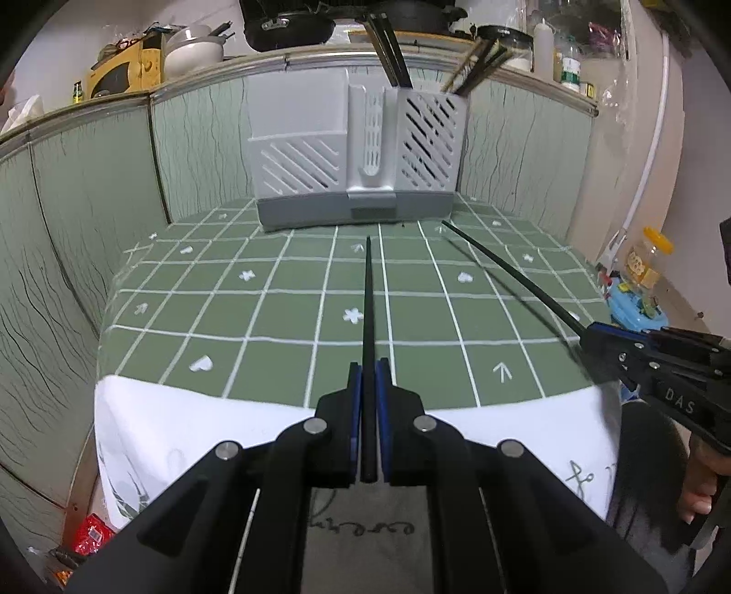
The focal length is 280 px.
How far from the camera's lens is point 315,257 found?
0.259 meters

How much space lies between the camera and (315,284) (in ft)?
0.745

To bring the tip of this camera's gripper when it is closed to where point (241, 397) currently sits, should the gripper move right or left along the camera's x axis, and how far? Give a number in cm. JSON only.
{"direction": "left", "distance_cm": 7.1}

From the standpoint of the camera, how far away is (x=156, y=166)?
620mm

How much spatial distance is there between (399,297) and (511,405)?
0.115 meters

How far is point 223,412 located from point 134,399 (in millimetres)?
70

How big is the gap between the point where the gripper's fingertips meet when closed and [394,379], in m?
0.036

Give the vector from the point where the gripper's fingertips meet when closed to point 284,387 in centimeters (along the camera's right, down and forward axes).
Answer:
(-4.7, 1.3, 2.3)

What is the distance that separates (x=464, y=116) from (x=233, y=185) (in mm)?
673

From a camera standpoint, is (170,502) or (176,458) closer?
(170,502)

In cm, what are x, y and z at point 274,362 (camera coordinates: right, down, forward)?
(-5.6, 3.6, 16.7)

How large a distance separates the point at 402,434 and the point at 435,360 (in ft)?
0.330

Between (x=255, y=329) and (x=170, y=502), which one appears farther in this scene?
(x=255, y=329)

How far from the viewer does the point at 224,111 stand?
0.551 metres

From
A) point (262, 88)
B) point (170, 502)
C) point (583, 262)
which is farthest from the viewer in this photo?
point (583, 262)

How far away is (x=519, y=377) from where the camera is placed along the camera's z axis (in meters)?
0.161

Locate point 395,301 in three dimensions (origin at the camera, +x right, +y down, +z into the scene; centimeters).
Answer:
(2.3, -0.2, 21.3)

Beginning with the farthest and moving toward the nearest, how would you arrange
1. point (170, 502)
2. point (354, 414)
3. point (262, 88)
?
point (262, 88)
point (354, 414)
point (170, 502)

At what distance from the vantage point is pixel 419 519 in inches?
3.82

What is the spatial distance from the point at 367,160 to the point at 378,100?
70mm

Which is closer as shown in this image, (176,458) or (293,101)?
(176,458)

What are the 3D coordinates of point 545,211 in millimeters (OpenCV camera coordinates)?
(558, -287, 711)

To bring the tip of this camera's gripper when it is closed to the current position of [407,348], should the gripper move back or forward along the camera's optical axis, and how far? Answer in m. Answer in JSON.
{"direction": "forward", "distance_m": 0.048}

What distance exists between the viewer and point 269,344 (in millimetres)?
177

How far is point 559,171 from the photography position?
2.041 ft

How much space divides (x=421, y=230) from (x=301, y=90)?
0.210 metres

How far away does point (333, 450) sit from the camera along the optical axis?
0.230ft
